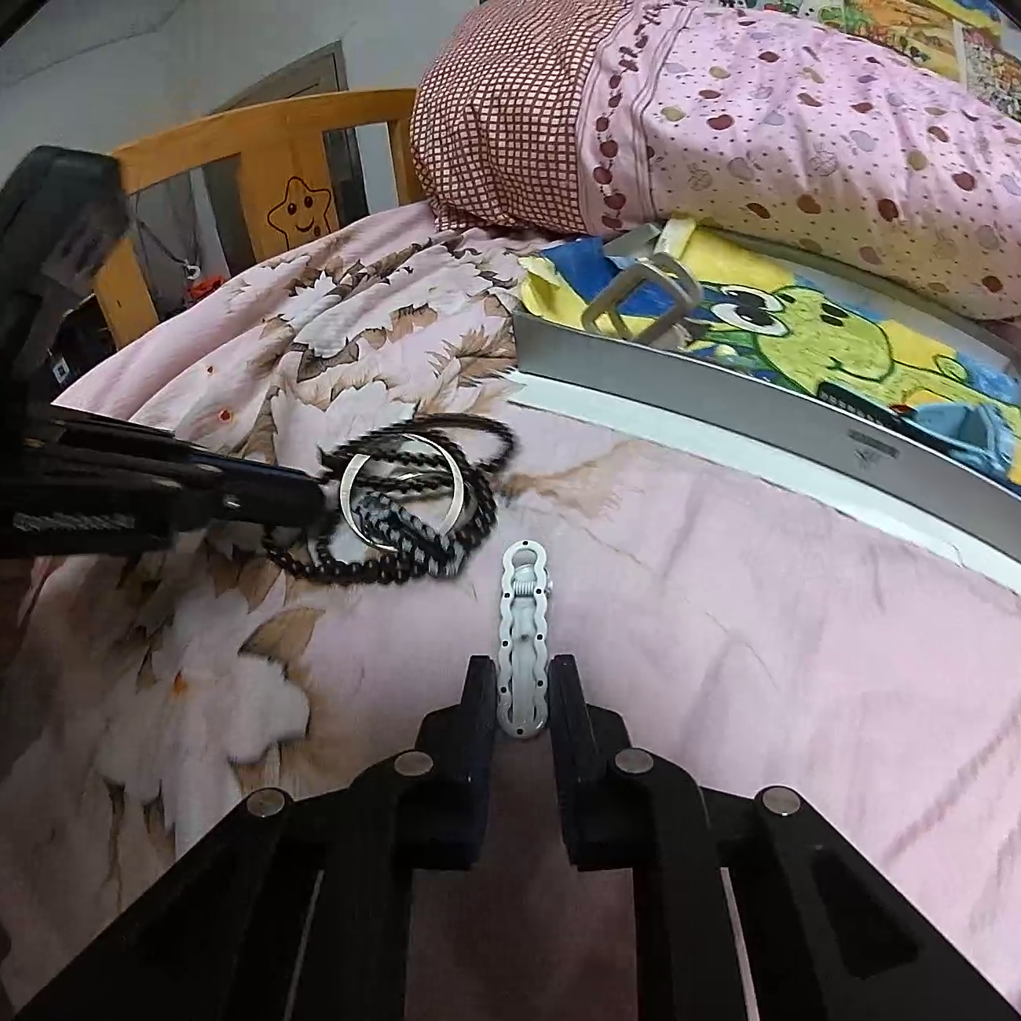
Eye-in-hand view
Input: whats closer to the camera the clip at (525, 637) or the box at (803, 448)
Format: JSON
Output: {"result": "clip"}
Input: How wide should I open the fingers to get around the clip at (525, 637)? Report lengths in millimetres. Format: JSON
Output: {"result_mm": 14}
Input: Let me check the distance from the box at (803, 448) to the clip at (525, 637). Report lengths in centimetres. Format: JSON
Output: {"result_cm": 14.8}
